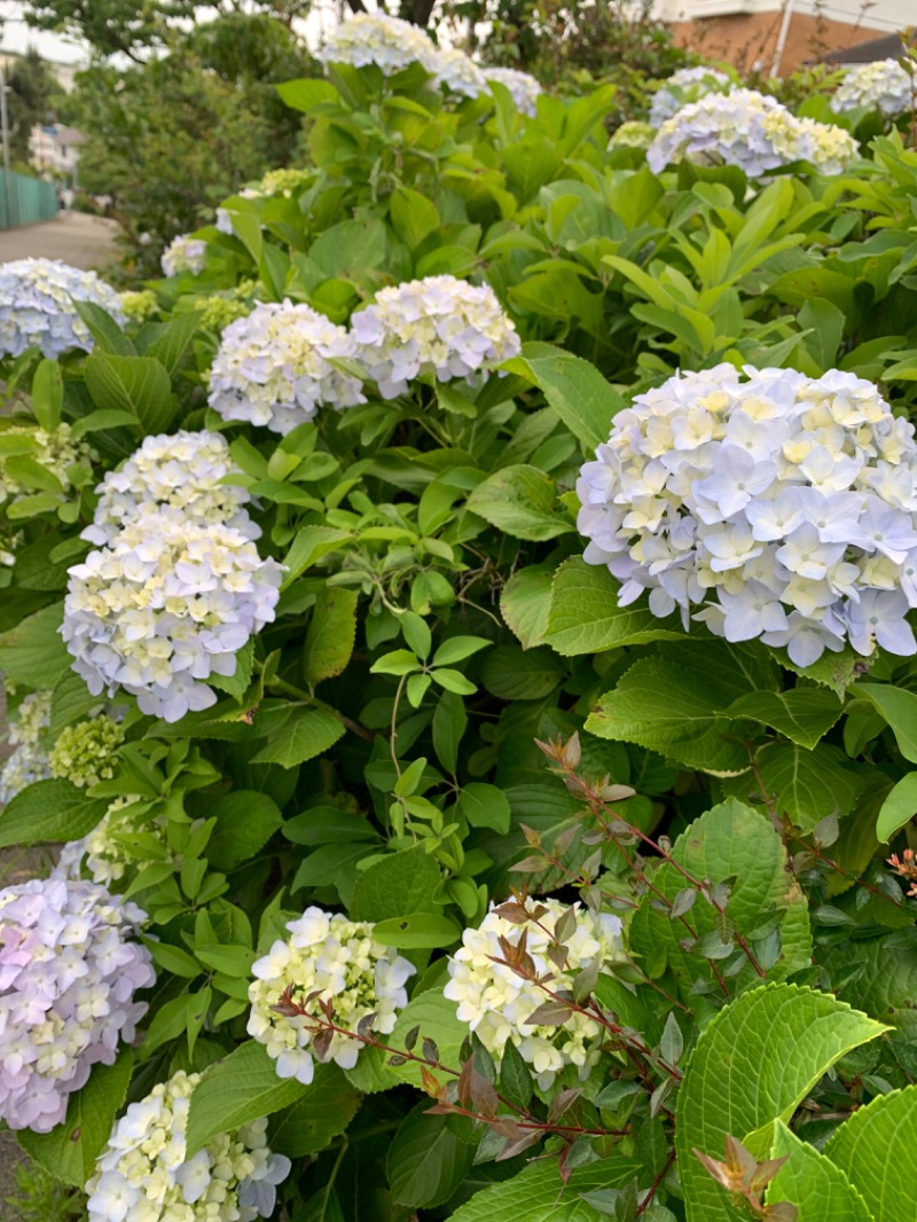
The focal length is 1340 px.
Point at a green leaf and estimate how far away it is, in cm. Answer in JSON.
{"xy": [749, 899], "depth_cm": 82.2}
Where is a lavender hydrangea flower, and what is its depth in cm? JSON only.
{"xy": [433, 333], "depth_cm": 115.4}
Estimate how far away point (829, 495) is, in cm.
83.8
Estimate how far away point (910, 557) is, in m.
0.85
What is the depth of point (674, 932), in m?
0.83
